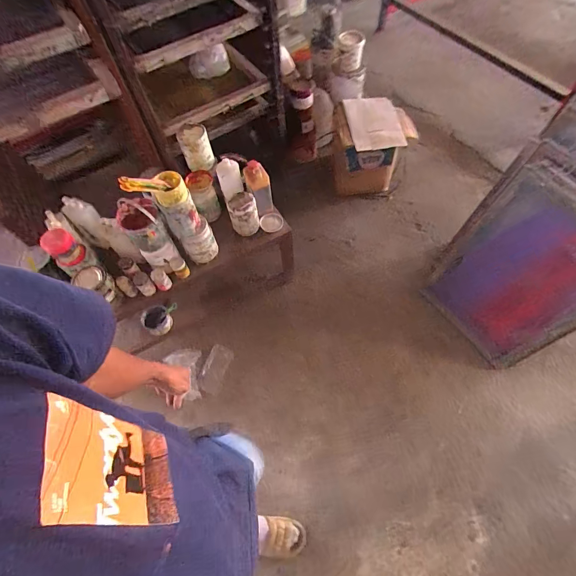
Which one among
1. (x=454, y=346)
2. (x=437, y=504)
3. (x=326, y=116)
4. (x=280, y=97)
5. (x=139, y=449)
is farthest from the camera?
(x=326, y=116)

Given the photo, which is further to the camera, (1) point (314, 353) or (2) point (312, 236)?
(2) point (312, 236)

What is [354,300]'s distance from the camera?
1640mm

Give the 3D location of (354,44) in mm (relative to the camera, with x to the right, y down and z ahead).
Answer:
(359, -1320, 1861)

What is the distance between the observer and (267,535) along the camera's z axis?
1120 mm

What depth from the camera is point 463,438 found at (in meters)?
1.290

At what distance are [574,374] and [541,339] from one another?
1.020ft

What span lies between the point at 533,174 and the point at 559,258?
0.927 feet

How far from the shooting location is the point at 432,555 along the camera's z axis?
1121mm

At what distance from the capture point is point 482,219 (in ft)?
4.253

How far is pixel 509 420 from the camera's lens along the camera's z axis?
4.289 feet

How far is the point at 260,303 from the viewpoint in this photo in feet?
4.944

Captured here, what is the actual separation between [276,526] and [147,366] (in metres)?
0.881

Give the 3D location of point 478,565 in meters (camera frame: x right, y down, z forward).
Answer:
(0.621, 0.905, 1.118)

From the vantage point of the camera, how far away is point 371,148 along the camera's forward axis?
1.638m

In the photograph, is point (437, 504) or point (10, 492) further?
point (437, 504)

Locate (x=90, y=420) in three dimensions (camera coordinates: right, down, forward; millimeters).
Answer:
(-148, 99, 256)

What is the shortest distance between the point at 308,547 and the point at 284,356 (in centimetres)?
66.3

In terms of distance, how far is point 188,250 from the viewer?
1164 millimetres

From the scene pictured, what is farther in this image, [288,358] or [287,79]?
[287,79]

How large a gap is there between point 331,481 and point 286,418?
271 millimetres

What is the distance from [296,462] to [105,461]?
115.3 centimetres

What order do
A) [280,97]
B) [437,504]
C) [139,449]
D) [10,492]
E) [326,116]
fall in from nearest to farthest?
[10,492] → [139,449] → [437,504] → [280,97] → [326,116]
